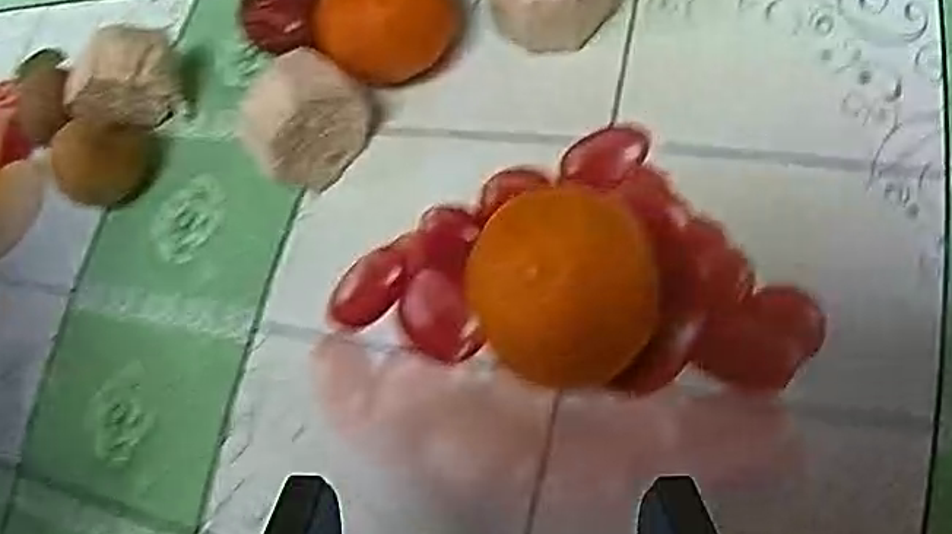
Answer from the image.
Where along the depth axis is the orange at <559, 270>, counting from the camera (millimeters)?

140 millimeters.

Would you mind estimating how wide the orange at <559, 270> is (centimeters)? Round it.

3 centimeters.

